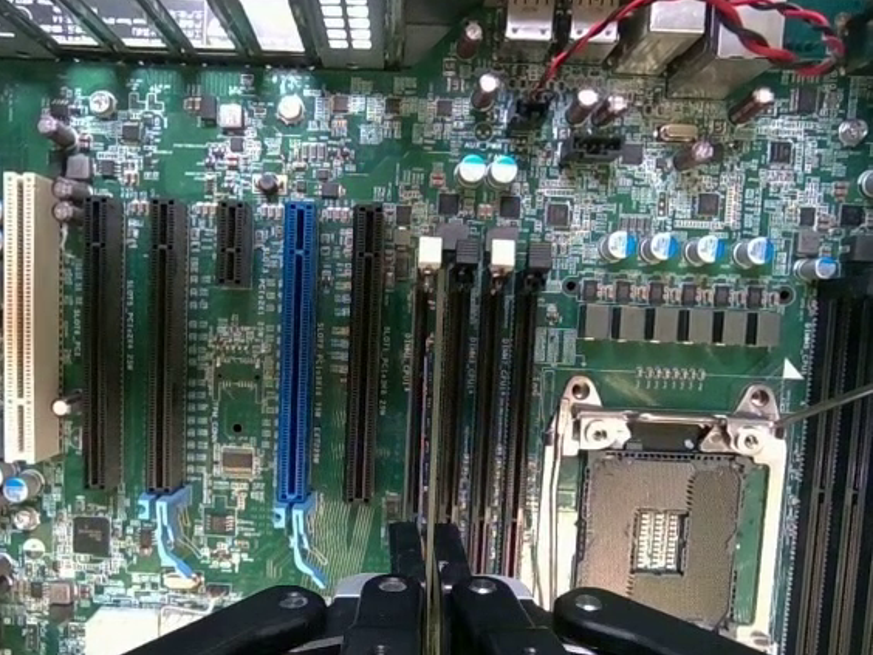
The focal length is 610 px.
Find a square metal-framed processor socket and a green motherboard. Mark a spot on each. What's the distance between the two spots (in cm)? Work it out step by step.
Square metal-framed processor socket: pixel (672, 524), depth: about 19.1 cm
Green motherboard: pixel (256, 409), depth: about 19.4 cm
Gap in the image plane: about 13.7 cm
Depth gap = 19.4 - 19.1 = 0.3 cm
Total distance = sqrt(gap in the image plane^2 + depth gap^2) = sqrt(13.7^2 + 0.3^2) = 13.7 cm
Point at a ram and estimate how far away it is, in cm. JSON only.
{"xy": [429, 457], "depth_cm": 18.8}
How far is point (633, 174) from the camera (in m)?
0.185
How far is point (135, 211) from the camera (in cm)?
18.9
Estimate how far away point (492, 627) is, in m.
0.096
